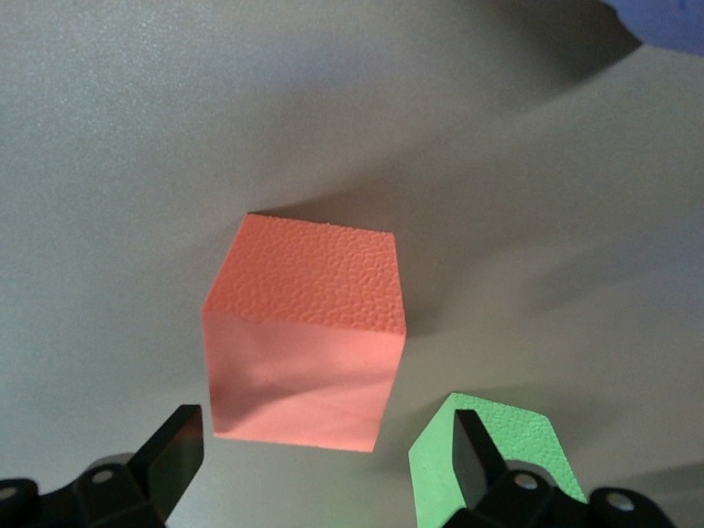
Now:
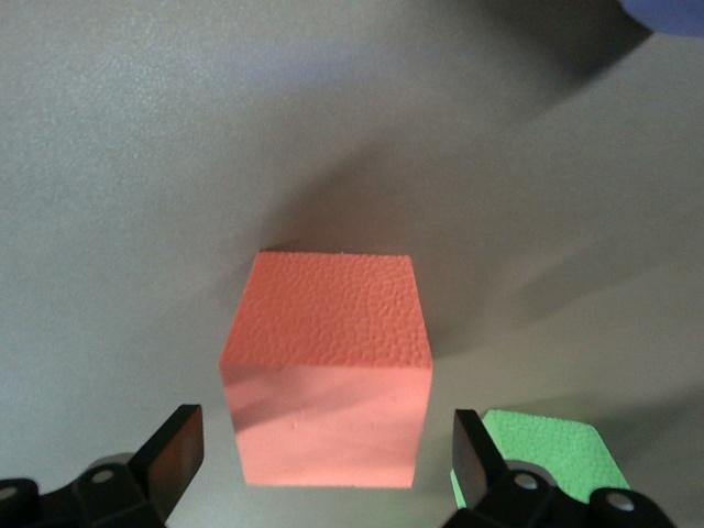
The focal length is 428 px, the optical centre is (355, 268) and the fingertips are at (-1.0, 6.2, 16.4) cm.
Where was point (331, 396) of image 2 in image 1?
[305, 354]
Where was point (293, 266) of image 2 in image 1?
[279, 230]
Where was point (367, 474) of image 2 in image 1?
[332, 435]
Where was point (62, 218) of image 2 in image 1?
[50, 157]
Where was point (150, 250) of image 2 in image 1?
[138, 200]
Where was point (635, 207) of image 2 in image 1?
[607, 209]
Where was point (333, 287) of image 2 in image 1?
[317, 254]
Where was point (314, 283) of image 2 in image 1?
[298, 248]
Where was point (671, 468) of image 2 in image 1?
[611, 458]
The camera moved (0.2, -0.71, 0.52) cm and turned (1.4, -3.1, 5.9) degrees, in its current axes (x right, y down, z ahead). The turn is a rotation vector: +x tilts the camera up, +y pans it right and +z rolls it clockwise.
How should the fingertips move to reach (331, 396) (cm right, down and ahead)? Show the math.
Same point in image 1: (305, 354)
Lens distortion: small
Corrected for the turn = (305, 354) rotated by (-1.4, 3.1, -5.9) degrees = (338, 368)
Parallax in y = 368 - 396 = -28 px
Pixels from centre = 368 - 268 = 100 px
Depth = (focal length × move down - pixels from centre × move ahead) / parallax = (428 × (-0.71) - 100 × 0.52) / (-28) = (-303.88 - 52) / (-28) = -355.88 / (-28) = 12.7 cm
Right of the camera = (x - centre x) × depth / focal length = (331 - 355) × 12.7 / 428 = -0.7 cm
Down from the camera = (y - centre y) × depth / focal length = (396 - 268) × 12.7 / 428 = 3.8 cm
Offset = (right, down, depth) - fingertips = (-0.7, 3.8, 12.7) - (-1.0, 6.2, 16.4) = (0.3, -2.4, -3.7) cm
Between the fingers? no
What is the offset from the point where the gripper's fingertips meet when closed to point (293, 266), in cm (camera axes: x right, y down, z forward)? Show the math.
Same point in image 1: (279, 230)
Lens distortion: small
Corrected for the turn = (279, 230) rotated by (-1.4, 3.1, -5.9) degrees = (300, 248)
Parallax in y = 248 - 266 = -18 px
Pixels from centre = 248 - 268 = -20 px
Depth = (focal length × move down - pixels from centre × move ahead) / parallax = (428 × (-0.71) - (-20) × 0.52) / (-18) = (-303.88 - (-10.4)) / (-18) = -293.48 / (-18) = 16.3 cm
Right of the camera = (x - centre x) × depth / focal length = (293 - 355) × 16.3 / 428 = -2.4 cm
Down from the camera = (y - centre y) × depth / focal length = (266 - 268) × 16.3 / 428 = -0.1 cm
Offset = (right, down, depth) - fingertips = (-2.4, -0.1, 16.3) - (-1.0, 6.2, 16.4) = (-1.4, -6.3, -0.1) cm
Between the fingers? no
